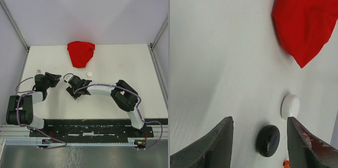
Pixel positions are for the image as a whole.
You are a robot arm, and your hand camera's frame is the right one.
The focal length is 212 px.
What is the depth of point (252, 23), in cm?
25.7
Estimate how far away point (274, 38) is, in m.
0.310
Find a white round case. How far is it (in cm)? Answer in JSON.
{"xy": [290, 106], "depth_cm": 36.2}
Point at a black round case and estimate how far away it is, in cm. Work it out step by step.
Position in the image: (268, 140)
Endpoints: (262, 156), (272, 124)
Apparent size = sqrt((272 - 262)^2 + (156 - 124)^2) = 34 px
Physical size: about 4.8 cm
Distance from the camera = focal length * physical size / apparent size = 212 * 4.8 / 34 = 29.9 cm
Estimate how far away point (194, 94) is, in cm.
19.4
